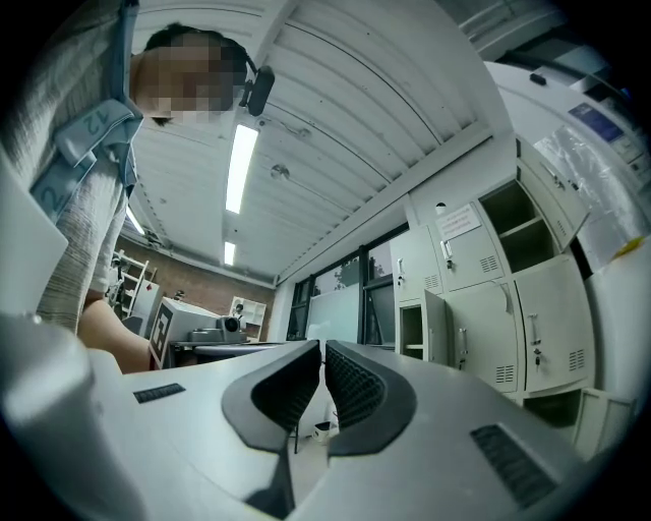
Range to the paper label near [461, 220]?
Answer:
Around 0.61 metres.
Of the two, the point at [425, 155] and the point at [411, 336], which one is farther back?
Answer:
The point at [425, 155].
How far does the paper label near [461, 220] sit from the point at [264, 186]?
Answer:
Around 2.01 metres.
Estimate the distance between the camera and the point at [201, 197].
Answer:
Around 1.85 metres.
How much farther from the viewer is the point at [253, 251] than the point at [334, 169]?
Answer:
Around 1.65 metres.
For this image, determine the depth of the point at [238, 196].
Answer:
Around 1.55 metres.
